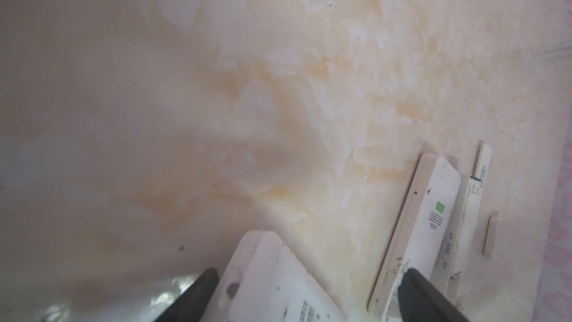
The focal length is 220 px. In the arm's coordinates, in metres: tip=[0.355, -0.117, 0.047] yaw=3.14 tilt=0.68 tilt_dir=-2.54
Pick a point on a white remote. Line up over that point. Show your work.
White remote: at (274, 300)
Going straight down, the gripper lands at: (268, 243)
Offset right in the image ≈ -0.014 m (measured parallel to the ground, though from here the point appears right of the landing spot)
Offset up in the image ≈ -0.003 m
Image right, in the arm's axes = (cos(yaw), sin(yaw)) = (cos(3.14), sin(3.14)) = (-1.000, 0.002)
Image up, in the arm's axes = (-sin(yaw), cos(yaw)) = (-0.002, -1.000)
Move = offset right × image right + offset up × image up = -0.014 × (-1.000, 0.002) + (-0.003) × (-0.002, -1.000) = (0.014, 0.003) m
New position = tip + move = (0.355, -0.117) + (0.014, 0.003) = (0.369, -0.114) m
Distance to move = √(0.014² + 0.003²) = 0.014 m
Lined up already (within 0.02 m)? 0.014 < 0.02, so yes
